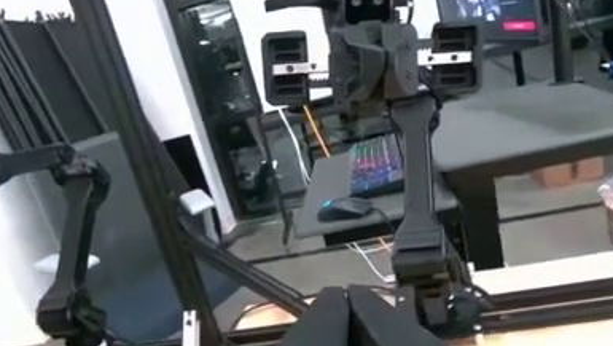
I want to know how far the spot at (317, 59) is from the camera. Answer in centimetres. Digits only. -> 44.8
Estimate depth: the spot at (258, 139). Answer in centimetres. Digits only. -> 393.8
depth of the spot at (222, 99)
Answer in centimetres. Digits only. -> 398.3
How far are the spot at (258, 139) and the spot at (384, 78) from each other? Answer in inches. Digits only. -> 138.9
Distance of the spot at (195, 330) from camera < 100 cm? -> yep
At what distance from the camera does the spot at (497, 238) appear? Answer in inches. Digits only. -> 43.4
